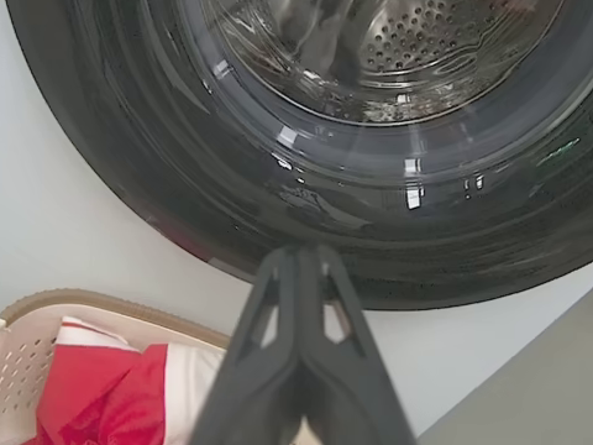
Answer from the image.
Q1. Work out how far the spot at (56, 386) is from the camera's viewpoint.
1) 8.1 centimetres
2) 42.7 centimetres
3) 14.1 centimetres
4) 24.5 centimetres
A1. 2

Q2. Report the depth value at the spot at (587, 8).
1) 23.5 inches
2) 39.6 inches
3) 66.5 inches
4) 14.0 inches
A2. 4

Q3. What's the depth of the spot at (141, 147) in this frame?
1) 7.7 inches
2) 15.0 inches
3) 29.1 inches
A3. 2

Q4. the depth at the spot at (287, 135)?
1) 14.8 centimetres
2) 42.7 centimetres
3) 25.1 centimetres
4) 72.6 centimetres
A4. 2

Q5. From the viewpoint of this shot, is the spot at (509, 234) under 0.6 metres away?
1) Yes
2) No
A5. 1

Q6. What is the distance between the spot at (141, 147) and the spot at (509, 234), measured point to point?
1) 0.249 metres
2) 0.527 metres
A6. 1

